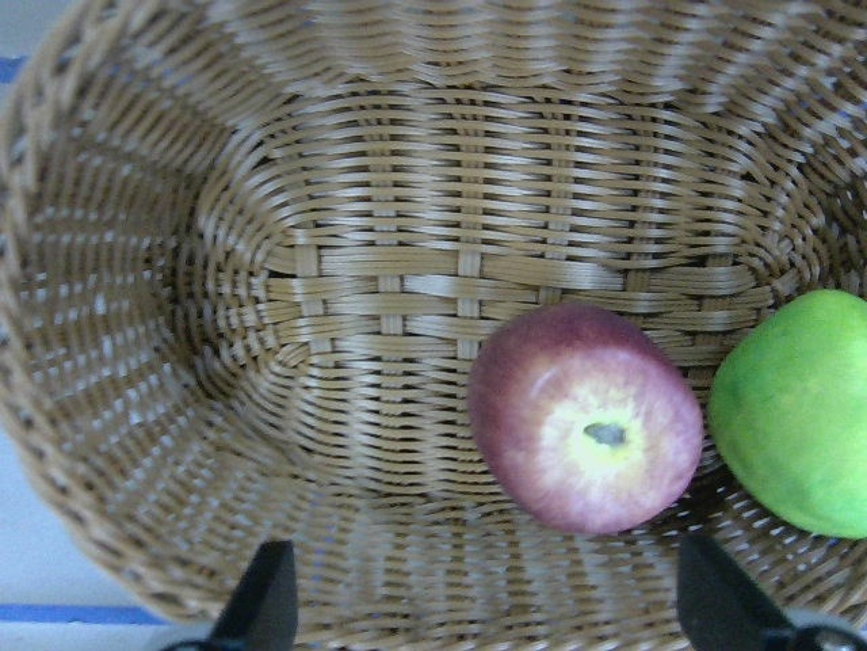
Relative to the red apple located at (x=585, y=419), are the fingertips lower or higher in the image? lower
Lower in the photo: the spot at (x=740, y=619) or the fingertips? the spot at (x=740, y=619)
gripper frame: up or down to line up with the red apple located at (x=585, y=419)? up
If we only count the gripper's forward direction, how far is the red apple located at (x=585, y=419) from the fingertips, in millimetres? 24 mm
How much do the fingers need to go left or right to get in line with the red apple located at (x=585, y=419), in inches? right by 1.2 in
